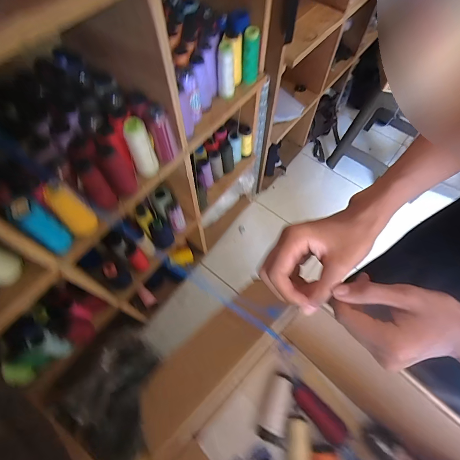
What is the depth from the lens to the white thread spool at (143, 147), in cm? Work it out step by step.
Edge pixels: (129, 116), (152, 177)
Actual span parallel to the image plane ≈ 12.3 cm
Span in pixels = √((152 - 129)² + (177 - 116)²) = 65 px
Focal length ≈ 280 px
Depth = focal length · actual span / span in pixels = 280 · 12.3 / 65 = 53.0 cm
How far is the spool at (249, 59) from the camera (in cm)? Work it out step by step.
Edge pixels: (251, 25), (250, 85)
Actual span parallel to the image plane ≈ 14.3 cm
Span in pixels = √((251 - 250)² + (85 - 25)²) = 60 px
Depth = focal length · actual span / span in pixels = 280 · 14.3 / 60 = 66.7 cm
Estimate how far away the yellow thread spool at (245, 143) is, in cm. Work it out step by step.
Edge pixels: (244, 124), (248, 157)
Actual span parallel to the image plane ≈ 11.1 cm
Span in pixels = √((248 - 244)² + (157 - 124)²) = 33 px
Depth = focal length · actual span / span in pixels = 280 · 11.1 / 33 = 94.2 cm
